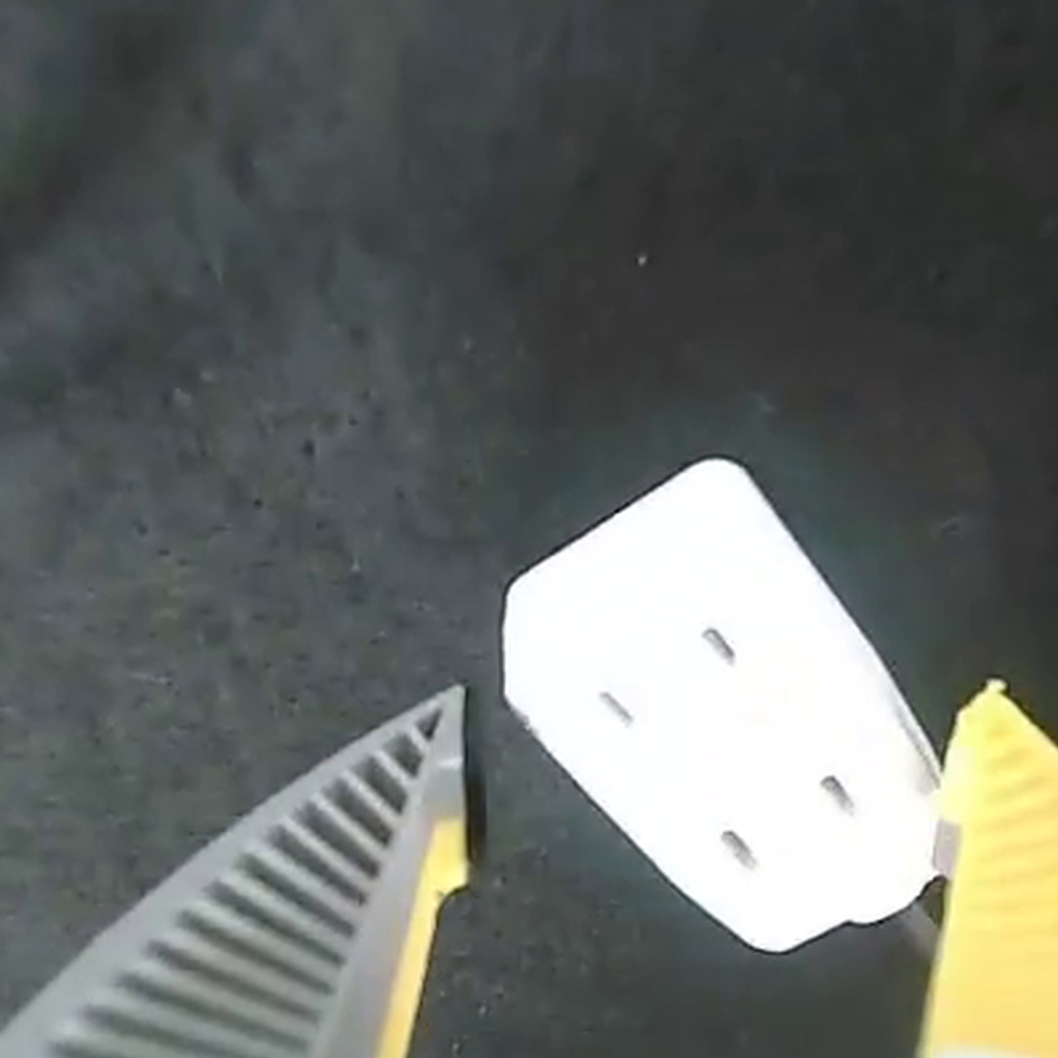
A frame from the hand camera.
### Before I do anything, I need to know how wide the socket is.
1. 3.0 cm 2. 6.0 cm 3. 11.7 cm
1

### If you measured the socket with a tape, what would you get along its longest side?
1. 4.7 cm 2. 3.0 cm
1

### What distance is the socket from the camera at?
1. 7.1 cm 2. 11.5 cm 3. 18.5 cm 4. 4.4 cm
2

